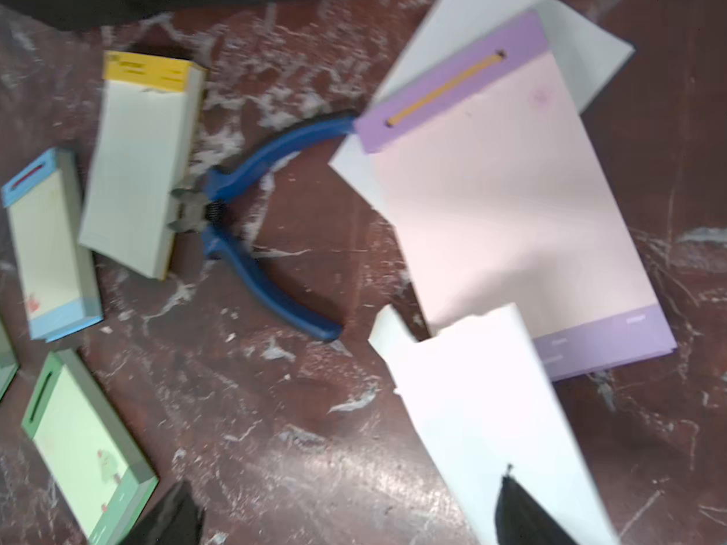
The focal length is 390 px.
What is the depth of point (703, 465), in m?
0.161
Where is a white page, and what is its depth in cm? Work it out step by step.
Location: (474, 386)
Edges: (447, 484), (567, 424)
Size in the image = √((567 - 447)² + (484 - 424)²) = 134 px
True size ≈ 6.4 cm
Distance from the camera = focal length × true size / size in the image = 390 × 6.4 / 134 = 18.6 cm
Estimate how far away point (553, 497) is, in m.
0.167
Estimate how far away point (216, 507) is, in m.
0.287
